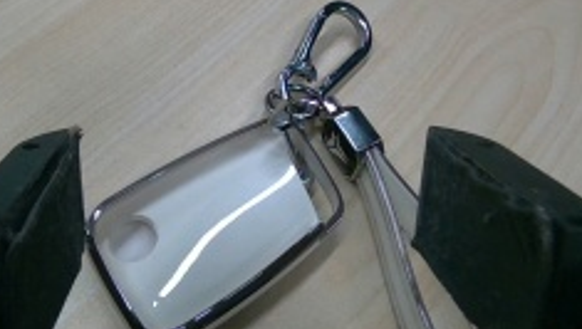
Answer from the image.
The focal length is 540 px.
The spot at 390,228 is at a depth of 15.0 cm.
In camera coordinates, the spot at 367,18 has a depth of 19.5 cm.
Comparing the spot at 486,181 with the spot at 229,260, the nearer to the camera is the spot at 486,181.
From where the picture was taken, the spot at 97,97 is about 16.3 cm away.
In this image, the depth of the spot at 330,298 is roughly 14.6 cm.
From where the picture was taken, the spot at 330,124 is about 15.8 cm away.
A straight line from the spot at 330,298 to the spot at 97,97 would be 9.2 cm long.
